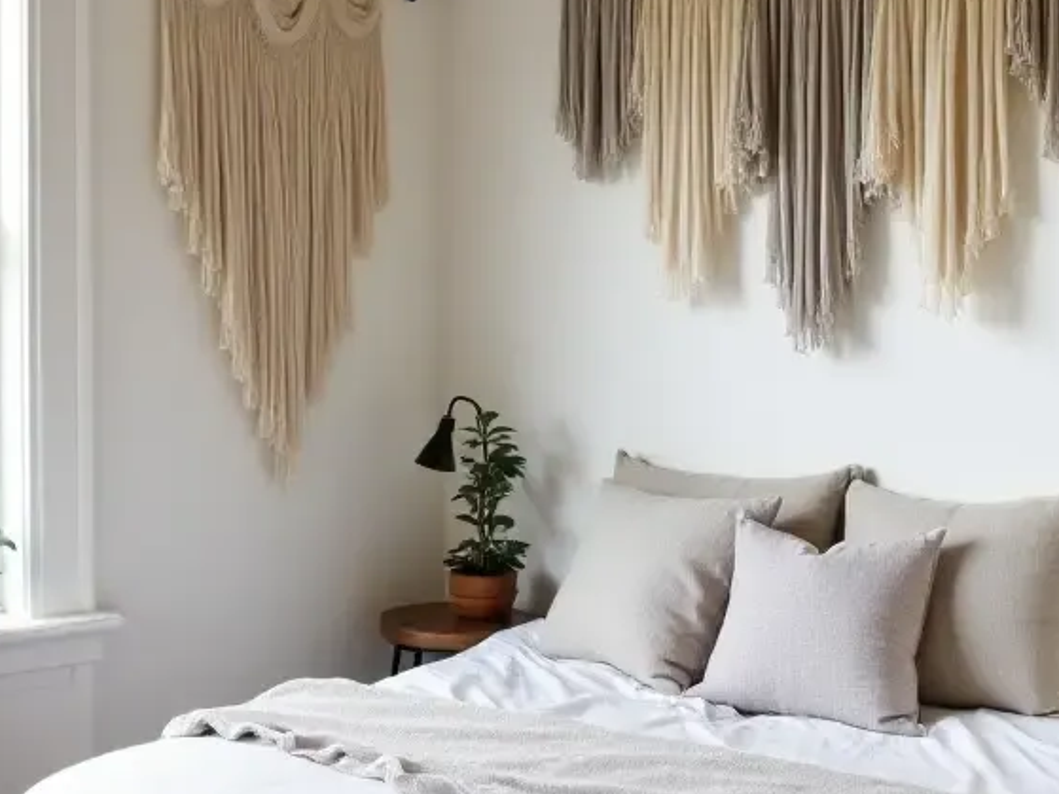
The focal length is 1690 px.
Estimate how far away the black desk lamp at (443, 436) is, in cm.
414.1
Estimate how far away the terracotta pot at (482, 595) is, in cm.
413.7
